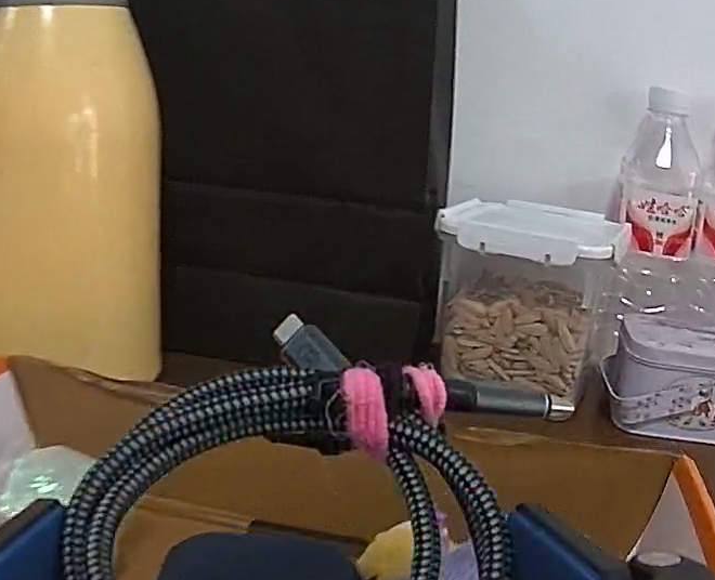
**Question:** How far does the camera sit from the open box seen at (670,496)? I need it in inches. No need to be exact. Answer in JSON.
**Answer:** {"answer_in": 13}

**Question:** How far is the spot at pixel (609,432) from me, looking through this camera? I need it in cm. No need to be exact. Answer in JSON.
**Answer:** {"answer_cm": 52}

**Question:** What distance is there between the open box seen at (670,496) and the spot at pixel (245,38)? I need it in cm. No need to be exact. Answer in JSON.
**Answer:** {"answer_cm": 41}

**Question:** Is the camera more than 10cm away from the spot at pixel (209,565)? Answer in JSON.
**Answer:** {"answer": true}

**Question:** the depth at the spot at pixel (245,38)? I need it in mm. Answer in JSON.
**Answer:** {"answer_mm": 545}

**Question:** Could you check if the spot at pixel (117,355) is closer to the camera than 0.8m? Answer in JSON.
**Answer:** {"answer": true}

